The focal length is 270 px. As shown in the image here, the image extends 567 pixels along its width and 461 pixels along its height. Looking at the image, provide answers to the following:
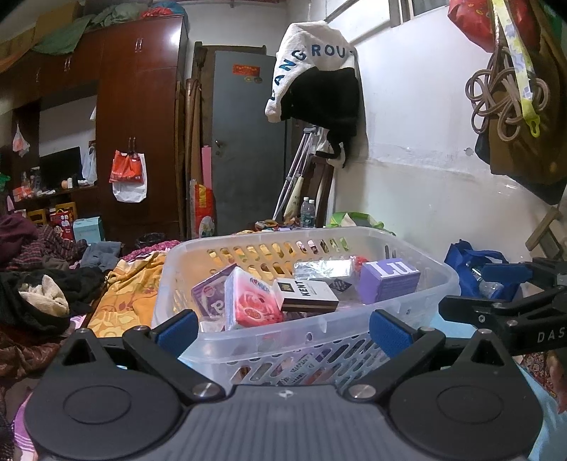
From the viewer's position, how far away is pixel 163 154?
2038 millimetres

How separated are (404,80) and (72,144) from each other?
119.66 inches

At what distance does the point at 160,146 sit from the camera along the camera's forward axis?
6.577 feet

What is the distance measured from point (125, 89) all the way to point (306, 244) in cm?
241.5

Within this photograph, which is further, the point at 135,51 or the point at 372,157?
the point at 135,51

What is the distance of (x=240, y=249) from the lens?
1.086ft

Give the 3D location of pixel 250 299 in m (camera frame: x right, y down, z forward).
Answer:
(-0.028, 0.041, 0.224)

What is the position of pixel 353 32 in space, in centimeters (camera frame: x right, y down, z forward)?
(41.3, -128.3, 110.3)

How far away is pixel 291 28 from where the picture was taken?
3.280 ft

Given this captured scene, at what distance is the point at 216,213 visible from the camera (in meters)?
2.66

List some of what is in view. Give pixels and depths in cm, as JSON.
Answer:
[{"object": "KENT box", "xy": [305, 294], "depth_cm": 24.8}, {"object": "basket", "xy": [418, 305], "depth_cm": 20.0}]

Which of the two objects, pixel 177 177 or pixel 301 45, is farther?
pixel 177 177

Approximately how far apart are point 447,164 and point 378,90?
57.2cm

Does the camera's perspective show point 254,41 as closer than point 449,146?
No

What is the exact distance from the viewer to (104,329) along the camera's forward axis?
704mm

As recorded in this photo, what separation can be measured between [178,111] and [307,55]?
1500 millimetres

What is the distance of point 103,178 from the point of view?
6.362 ft

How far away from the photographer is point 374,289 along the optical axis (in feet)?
0.83
